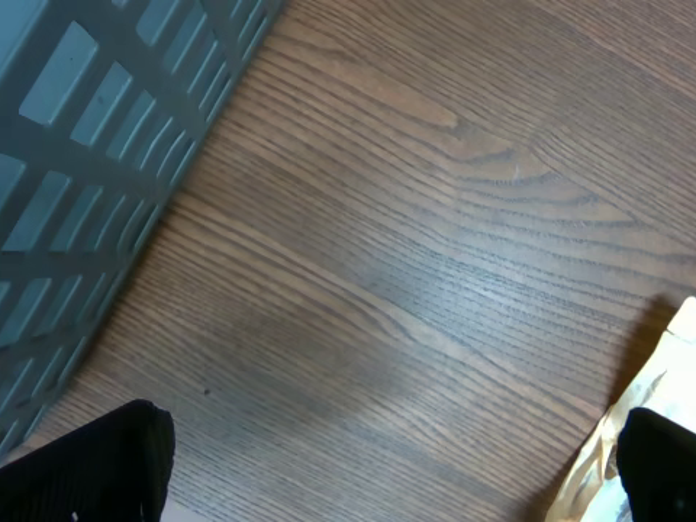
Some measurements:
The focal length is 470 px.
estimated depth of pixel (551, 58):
11.5 inches
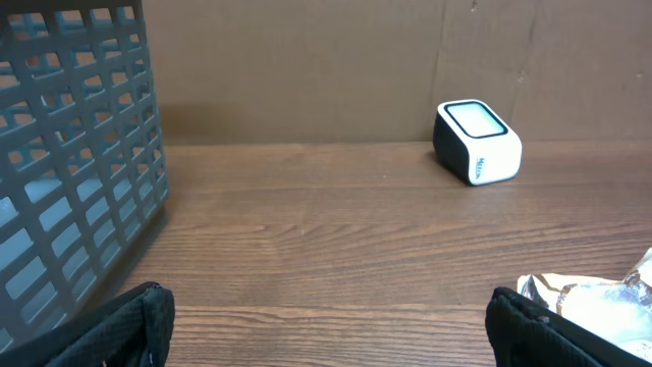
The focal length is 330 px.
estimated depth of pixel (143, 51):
12.7 inches
